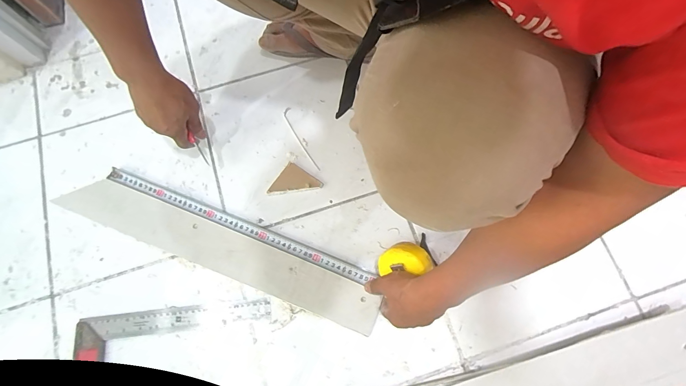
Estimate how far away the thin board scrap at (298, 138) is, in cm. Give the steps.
Endpoints: (286, 107), (317, 171)
Physical size: about 13.1 cm
Size in the image = sqrt((317 - 286)^2 + (171 - 107)^2) = 71 px
Focal length: about 320 px
Distance from the camera = focal length * physical size / size in the image = 320 * 13.1 / 71 = 59.0 cm
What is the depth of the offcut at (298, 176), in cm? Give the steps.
Endpoints: (266, 192), (323, 183)
Physical size: about 10.2 cm
Size in the image = sqrt((323 - 266)^2 + (192 - 183)^2) = 58 px
Distance from the camera = focal length * physical size / size in the image = 320 * 10.2 / 58 = 56.3 cm
